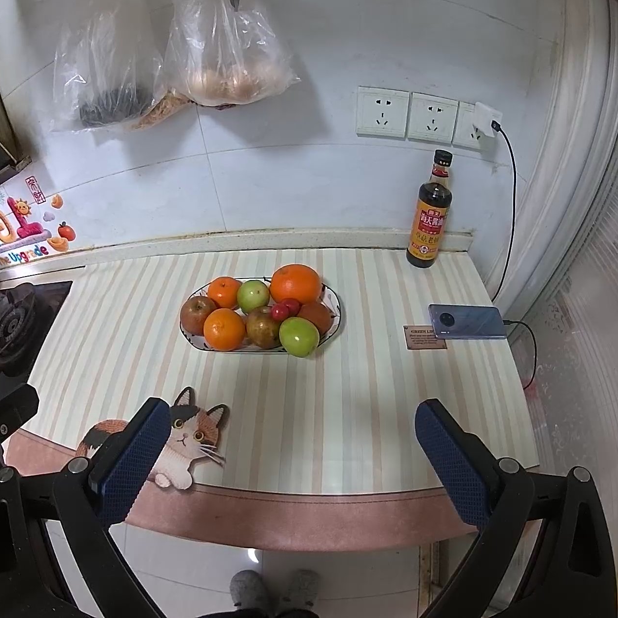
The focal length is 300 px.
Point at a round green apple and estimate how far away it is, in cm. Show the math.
Pixel: (298, 334)
Edges: (283, 321), (312, 350)
Size in pixels = √((312 - 283)² + (350 - 321)²) = 41 px
Physical size ≈ 5.9 cm
Distance from the camera = focal length × physical size / size in pixels = 300 × 5.9 / 41 = 43.2 cm
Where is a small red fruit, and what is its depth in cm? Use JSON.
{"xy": [279, 312], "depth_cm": 44.7}
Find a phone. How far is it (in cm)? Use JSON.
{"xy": [452, 321], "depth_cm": 49.4}
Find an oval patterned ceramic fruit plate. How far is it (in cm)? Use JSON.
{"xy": [330, 299], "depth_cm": 52.2}
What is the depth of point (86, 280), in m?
0.646
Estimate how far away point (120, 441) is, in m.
0.080
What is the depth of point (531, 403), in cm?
47.1
